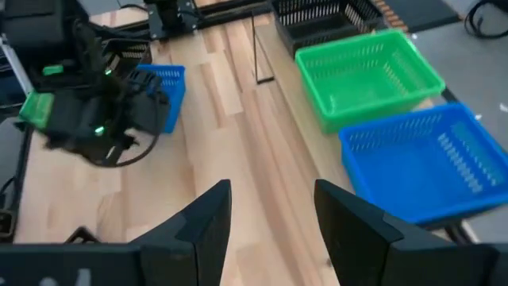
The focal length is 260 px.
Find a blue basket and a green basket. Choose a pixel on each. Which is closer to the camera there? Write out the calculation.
Blue basket: at (425, 162), depth ≈ 31.0 cm
Green basket: at (369, 78), depth ≈ 39.3 cm
Compare the depths: 31.0 < 39.3
Answer: blue basket
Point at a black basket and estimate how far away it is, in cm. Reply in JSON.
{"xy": [314, 22], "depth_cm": 48.0}
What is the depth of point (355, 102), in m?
0.374
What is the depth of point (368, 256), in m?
0.068
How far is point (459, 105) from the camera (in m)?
0.292
